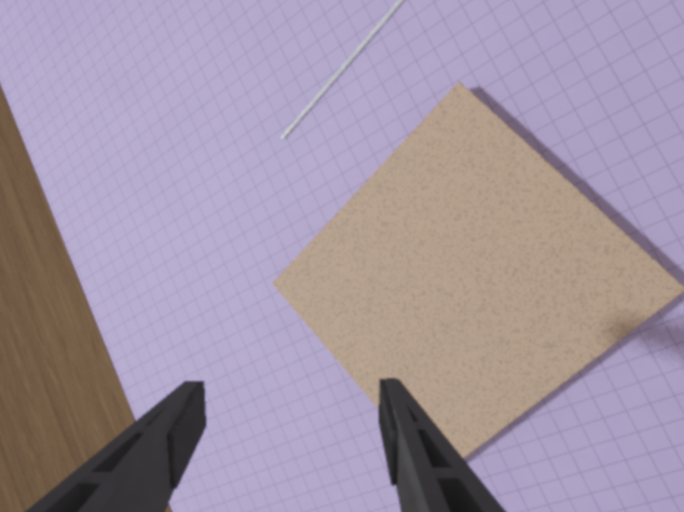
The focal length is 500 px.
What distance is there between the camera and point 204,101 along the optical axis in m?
0.429

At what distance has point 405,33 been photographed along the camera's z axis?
0.363 m

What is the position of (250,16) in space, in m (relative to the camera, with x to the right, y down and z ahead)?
(-0.074, -0.194, 0.408)

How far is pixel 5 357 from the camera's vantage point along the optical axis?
174.1cm

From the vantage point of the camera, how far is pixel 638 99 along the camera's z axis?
312 mm

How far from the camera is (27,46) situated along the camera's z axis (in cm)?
50.4

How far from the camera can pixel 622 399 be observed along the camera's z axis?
324mm

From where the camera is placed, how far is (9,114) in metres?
1.668

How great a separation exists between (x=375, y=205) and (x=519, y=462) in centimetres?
20.3

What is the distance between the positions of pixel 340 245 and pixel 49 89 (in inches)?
13.95

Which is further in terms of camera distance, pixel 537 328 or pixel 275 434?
pixel 275 434

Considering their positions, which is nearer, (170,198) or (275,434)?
(275,434)

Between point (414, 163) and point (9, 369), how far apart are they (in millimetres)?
1901

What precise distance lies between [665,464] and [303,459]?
10.01 inches

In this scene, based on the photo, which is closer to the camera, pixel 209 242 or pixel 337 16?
pixel 337 16

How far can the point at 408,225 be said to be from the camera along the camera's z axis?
34.5 cm

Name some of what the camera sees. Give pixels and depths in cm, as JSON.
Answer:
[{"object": "box", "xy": [472, 275], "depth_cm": 33.1}]

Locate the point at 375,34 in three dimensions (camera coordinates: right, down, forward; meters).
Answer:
(0.025, -0.162, 0.371)
